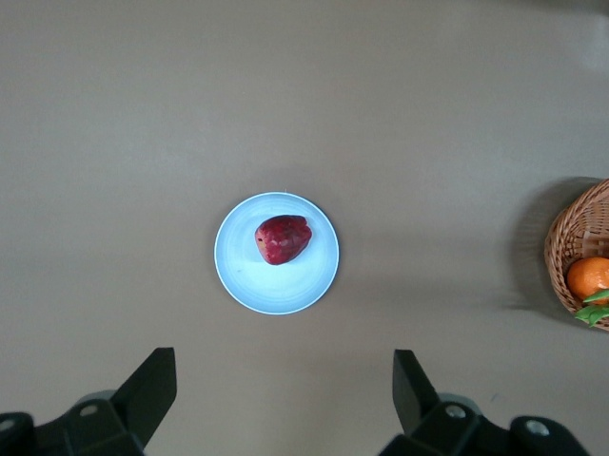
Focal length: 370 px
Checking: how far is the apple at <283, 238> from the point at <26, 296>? 45.8 centimeters.
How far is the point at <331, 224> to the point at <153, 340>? 36.2 centimeters.
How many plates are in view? There is one plate.
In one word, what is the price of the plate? Unknown
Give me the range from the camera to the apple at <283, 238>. 52.4 centimeters.
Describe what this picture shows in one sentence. A dark red apple sits on a light blue plate on a plain greyish surface, with a wicker basket holding an orange fruit and green leaves at the right edge and two black gripper fingers at the bottom.
